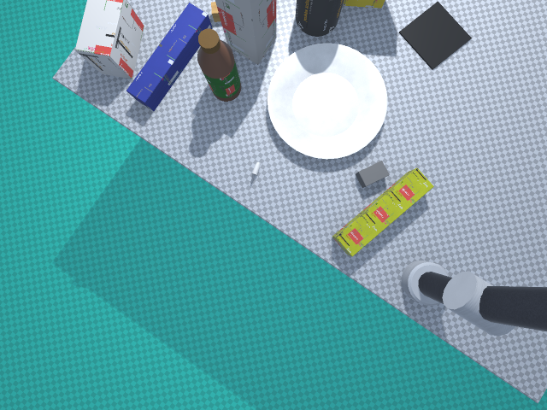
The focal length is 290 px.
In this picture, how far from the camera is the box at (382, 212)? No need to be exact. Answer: 496 mm
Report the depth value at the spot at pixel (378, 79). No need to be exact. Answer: 532 mm
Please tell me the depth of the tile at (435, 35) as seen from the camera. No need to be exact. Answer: 555 mm
